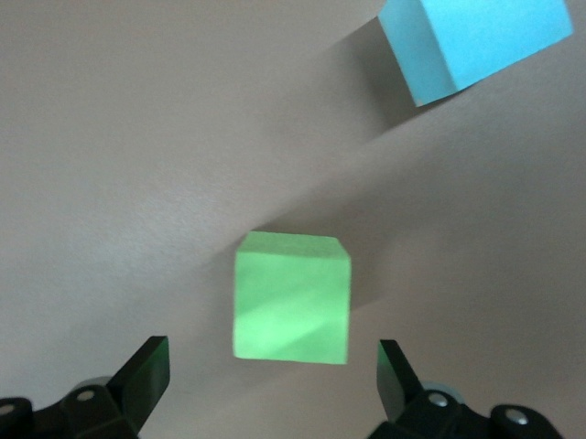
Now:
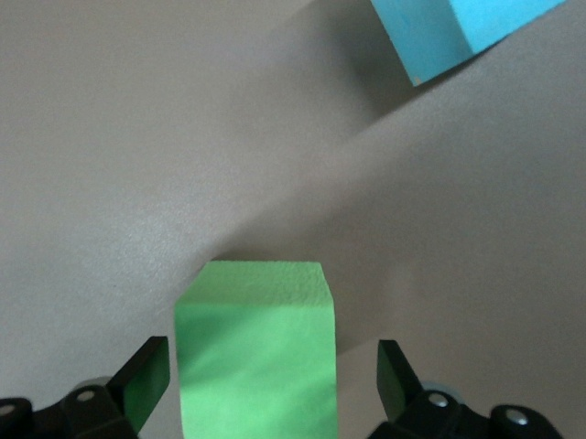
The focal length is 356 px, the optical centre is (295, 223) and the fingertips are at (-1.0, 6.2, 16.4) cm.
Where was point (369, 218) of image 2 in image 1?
[377, 205]
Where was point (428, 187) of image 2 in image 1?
[423, 184]
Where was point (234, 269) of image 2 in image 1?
[272, 236]
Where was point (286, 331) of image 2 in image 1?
[315, 276]
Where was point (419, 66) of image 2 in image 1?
[421, 92]
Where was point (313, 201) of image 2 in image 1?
[334, 189]
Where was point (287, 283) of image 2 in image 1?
[314, 247]
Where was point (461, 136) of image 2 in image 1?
[451, 147]
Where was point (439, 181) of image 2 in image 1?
[432, 180]
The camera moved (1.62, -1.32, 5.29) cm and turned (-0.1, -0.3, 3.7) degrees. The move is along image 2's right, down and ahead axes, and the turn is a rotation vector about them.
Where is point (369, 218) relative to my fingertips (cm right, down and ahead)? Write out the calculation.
Match in image 1: (377, 205)
Lens distortion: small
With the camera's turn undone = (377, 205) rotated by (0.1, 0.3, -3.7) degrees = (378, 199)
Disparity in y = 199 - 218 = -19 px
Pixels from centre = 199 - 223 = -24 px
Depth = (focal length · move down - pixels from centre · move ahead) / disparity = (356 · (-1.32) - (-24) · 5.29) / (-19) = (-469.92 - (-126.96)) / (-19) = -342.96 / (-19) = 18.1 cm
Right of the camera = (x - centre x) · depth / focal length = (369 - 295) · 18.1 / 356 = 3.8 cm
Down from the camera = (y - centre y) · depth / focal length = (218 - 223) · 18.1 / 356 = -0.3 cm
From the fingertips = (right, down, depth) - fingertips = (3.8, -0.3, 18.1) - (-1.0, 6.2, 16.4) = (4.8, -6.5, 1.7) cm
Is that point where the fingertips would close? no
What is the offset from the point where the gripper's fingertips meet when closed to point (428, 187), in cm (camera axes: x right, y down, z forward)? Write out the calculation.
Match in image 1: (423, 184)
Lens distortion: small
With the camera's turn undone = (423, 184) rotated by (0.1, 0.3, -3.7) degrees = (422, 175)
Disparity in y = 175 - 187 = -12 px
Pixels from centre = 175 - 223 = -48 px
Depth = (focal length · move down - pixels from centre · move ahead) / disparity = (356 · (-1.32) - (-48) · 5.29) / (-12) = (-469.92 - (-253.92)) / (-12) = -216 / (-12) = 18.0 cm
Right of the camera = (x - centre x) · depth / focal length = (428 - 295) · 18.0 / 356 = 6.7 cm
Down from the camera = (y - centre y) · depth / focal length = (187 - 223) · 18.0 / 356 = -1.8 cm
From the fingertips = (right, down, depth) - fingertips = (6.7, -1.8, 18.0) - (-1.0, 6.2, 16.4) = (7.7, -8.0, 1.6) cm
Is that point where the fingertips would close? no
